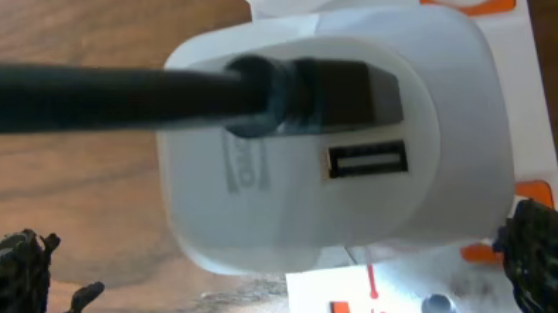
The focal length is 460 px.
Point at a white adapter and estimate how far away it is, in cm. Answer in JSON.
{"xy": [281, 198], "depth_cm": 8.4}
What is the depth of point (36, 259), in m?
0.093
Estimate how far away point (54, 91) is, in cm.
3.2
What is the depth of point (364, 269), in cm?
11.0
